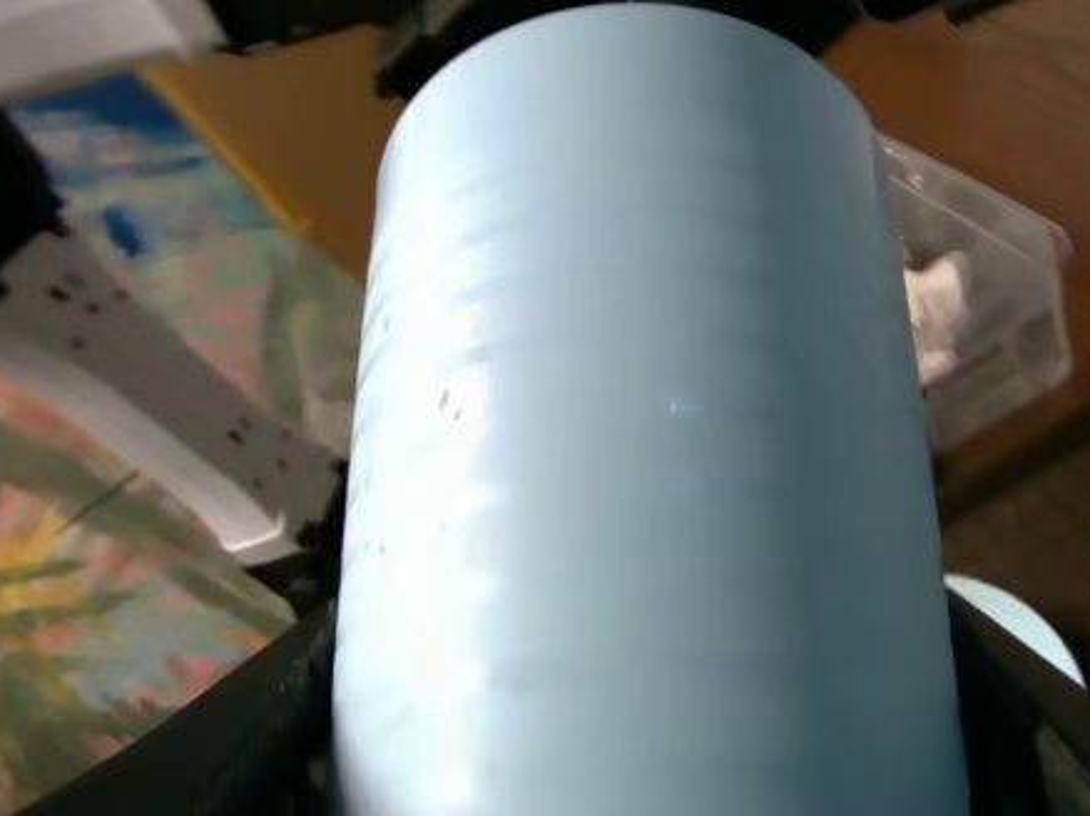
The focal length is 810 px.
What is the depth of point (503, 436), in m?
0.074
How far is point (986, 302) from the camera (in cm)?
46.1
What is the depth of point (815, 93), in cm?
9.2
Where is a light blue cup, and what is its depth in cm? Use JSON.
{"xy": [643, 643], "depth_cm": 6.6}
